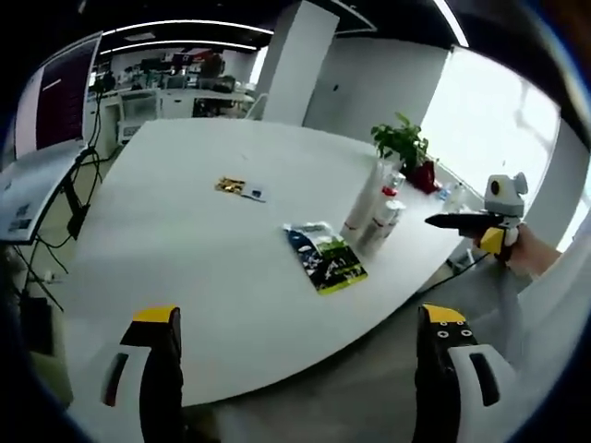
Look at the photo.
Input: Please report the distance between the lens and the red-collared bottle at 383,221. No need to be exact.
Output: 343 mm.
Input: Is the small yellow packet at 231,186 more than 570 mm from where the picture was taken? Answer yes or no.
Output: No.
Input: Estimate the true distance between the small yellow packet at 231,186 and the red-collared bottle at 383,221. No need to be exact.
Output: 348 mm.
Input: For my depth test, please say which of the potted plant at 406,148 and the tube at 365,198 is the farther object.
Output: The potted plant.
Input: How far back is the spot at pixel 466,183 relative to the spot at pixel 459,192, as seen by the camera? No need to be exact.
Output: 514 mm.
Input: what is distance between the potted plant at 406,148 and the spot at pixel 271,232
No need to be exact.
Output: 944 mm.
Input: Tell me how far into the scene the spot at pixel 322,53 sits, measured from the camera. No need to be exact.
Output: 2203 mm.
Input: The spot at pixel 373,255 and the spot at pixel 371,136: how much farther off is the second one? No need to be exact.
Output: 2240 mm.
